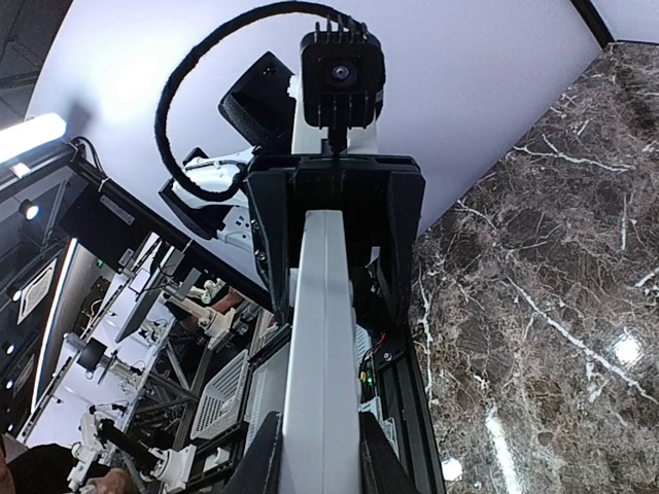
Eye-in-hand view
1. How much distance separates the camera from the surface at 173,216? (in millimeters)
762 millimeters
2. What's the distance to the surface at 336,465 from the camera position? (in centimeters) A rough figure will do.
7 centimeters
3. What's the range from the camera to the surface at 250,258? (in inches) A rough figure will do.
32 inches
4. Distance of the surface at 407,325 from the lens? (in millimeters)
579 millimeters
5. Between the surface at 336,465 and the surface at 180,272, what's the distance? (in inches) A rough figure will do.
38 inches
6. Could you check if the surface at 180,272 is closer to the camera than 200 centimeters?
Yes
